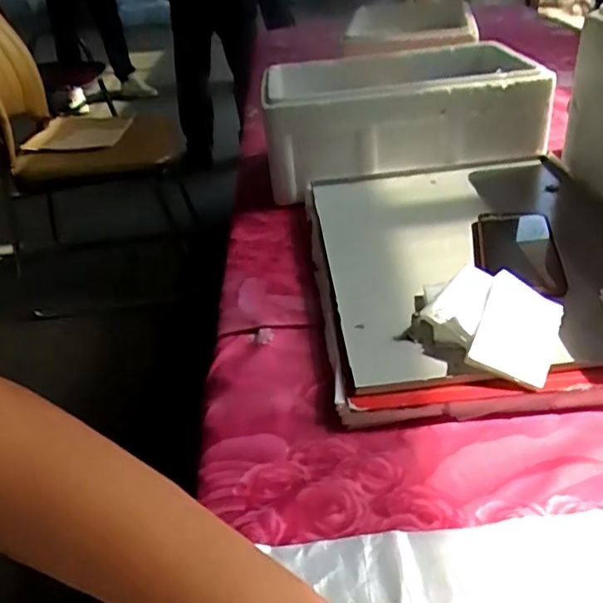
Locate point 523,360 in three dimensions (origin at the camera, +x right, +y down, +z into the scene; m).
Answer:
(0.185, 0.049, 0.507)

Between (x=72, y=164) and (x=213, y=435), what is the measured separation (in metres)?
1.27

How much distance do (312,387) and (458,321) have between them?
0.473 feet

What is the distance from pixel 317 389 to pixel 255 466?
0.323 ft

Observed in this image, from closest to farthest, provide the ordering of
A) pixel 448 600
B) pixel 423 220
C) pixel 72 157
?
pixel 448 600
pixel 423 220
pixel 72 157

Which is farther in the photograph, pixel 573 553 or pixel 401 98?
pixel 401 98

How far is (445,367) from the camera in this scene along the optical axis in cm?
52.9

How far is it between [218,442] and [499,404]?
0.24m

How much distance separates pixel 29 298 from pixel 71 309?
17.9 centimetres

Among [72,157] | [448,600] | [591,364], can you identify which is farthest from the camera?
[72,157]

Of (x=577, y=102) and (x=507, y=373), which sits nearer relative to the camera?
(x=507, y=373)

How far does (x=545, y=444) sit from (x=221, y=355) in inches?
12.35

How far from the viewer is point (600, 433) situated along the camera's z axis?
48.0 centimetres

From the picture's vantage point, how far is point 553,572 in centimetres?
38.8

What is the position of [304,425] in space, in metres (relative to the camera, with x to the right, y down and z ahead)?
(0.003, 0.108, 0.529)

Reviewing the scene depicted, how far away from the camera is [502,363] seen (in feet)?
1.66

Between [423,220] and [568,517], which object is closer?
[568,517]

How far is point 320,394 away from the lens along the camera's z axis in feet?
1.81

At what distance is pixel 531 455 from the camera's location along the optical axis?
18.45 inches

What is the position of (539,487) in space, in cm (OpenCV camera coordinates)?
(17.3, 13.5, 44.3)

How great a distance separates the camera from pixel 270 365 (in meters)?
0.60

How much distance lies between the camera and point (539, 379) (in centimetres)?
50.0

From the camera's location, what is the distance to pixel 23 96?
2497 mm
